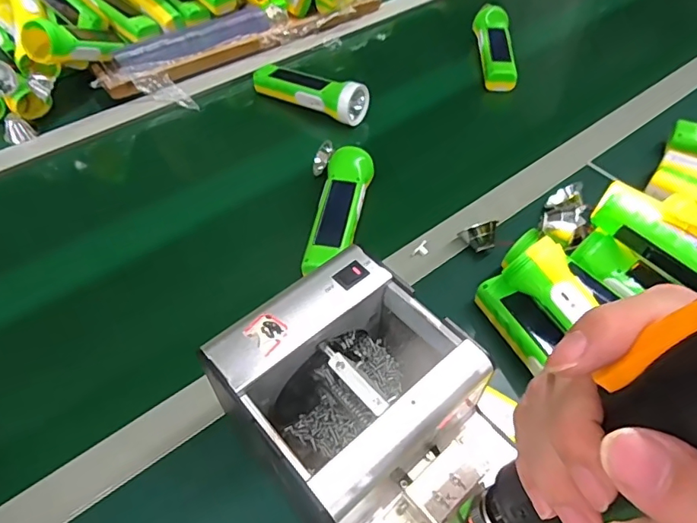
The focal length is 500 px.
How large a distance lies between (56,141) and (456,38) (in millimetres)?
661

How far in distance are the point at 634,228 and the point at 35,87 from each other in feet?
2.308

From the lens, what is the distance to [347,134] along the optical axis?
27.36 inches

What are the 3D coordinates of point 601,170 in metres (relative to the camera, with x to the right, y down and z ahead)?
(0.304, -0.109, 0.597)

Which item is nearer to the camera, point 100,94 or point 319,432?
point 319,432

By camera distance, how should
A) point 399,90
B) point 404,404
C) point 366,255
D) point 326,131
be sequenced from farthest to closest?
point 399,90, point 326,131, point 366,255, point 404,404

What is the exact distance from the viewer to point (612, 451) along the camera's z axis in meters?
0.138

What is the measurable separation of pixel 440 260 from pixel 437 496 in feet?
0.892

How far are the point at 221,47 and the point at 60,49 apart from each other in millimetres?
218

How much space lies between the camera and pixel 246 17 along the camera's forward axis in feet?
2.576

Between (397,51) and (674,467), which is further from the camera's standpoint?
(397,51)

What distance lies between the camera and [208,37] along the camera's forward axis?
746mm

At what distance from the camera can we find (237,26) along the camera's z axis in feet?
2.536

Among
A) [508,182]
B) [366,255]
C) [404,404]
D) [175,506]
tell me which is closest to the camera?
[404,404]

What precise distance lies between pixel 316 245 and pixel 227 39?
44.5 centimetres

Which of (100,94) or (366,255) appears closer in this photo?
(366,255)

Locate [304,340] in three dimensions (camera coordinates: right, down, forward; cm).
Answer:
(-2.6, 4.7, 29.5)

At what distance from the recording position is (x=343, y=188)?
540mm

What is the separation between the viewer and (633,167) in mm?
608

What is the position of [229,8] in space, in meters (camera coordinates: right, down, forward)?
(-0.182, -0.386, 0.759)

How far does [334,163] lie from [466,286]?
20.2cm

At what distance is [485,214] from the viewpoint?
0.535 m

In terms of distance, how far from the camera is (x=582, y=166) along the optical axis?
606mm
